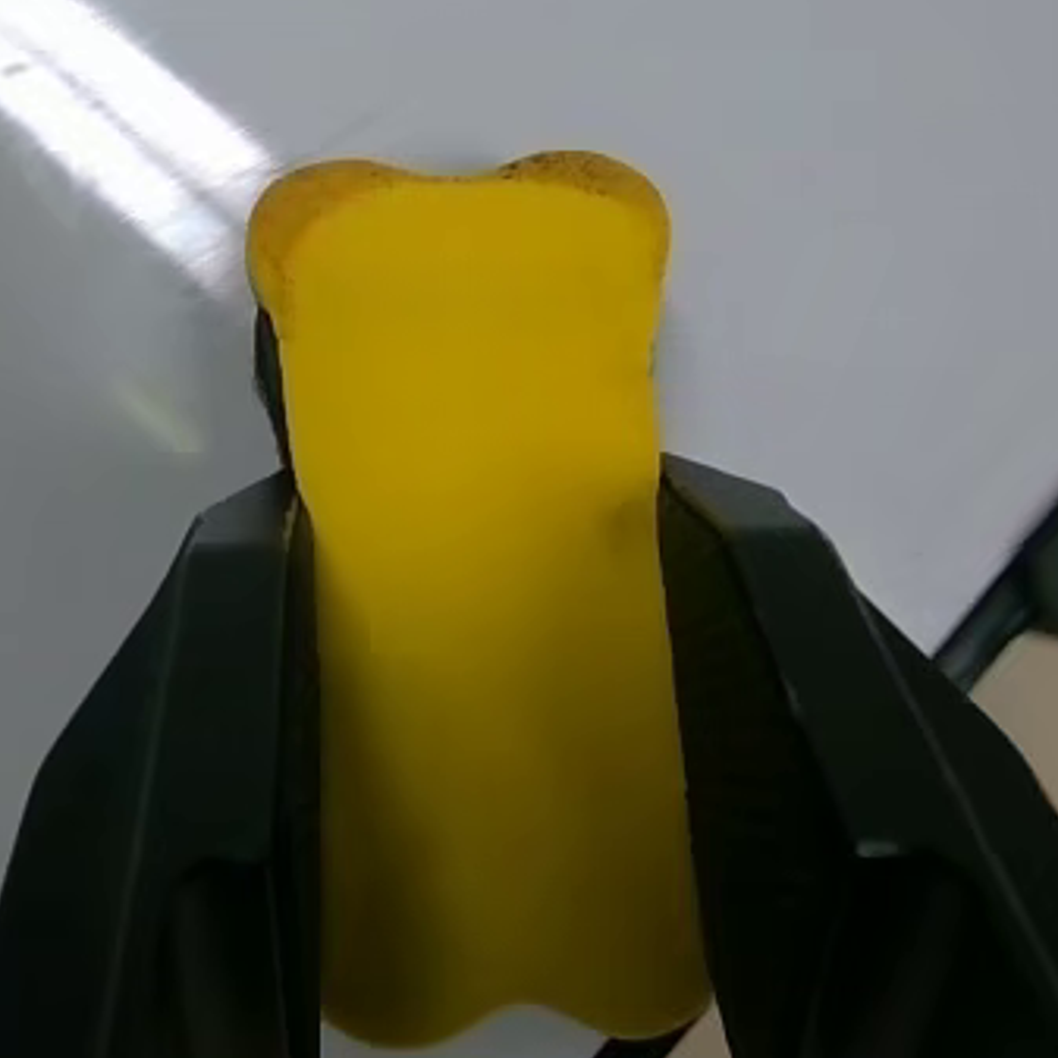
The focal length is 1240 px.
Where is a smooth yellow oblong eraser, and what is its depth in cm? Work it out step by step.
Pixel: (472, 594)
Edges: (454, 177), (499, 1007)
Size in the image = √((499 − 454)² + (1007 − 177)²) = 831 px
Physical size ≈ 6.2 cm
Distance = focal length × physical size / size in the image = 1240 × 6.2 / 831 = 9.3 cm
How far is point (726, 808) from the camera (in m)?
0.078
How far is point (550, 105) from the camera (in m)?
0.132
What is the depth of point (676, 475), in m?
0.096
